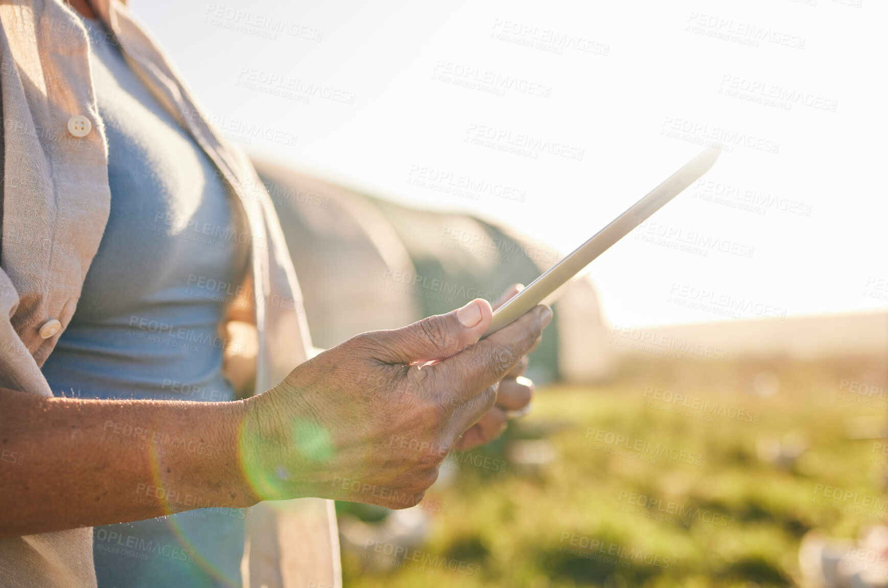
Of pixel (156, 241) and pixel (29, 155), which has the smaller depth? -> pixel (29, 155)
How far is pixel (29, 155) located from the white tablet at (600, 242), in inches? No need to be exact. -> 11
Tell me the distance from the camera to the white tablet. Give it in inches. No need to be exact. -> 13
what depth is pixel (61, 499) at
Give it in inches. No need to be exact. -> 10
Between pixel (156, 241) and pixel (61, 499), how far is it, in inches? No need to be exact. -> 6
how far away is pixel (60, 269) from the camera in this shot
Give it in inches. No need to be exact. -> 11
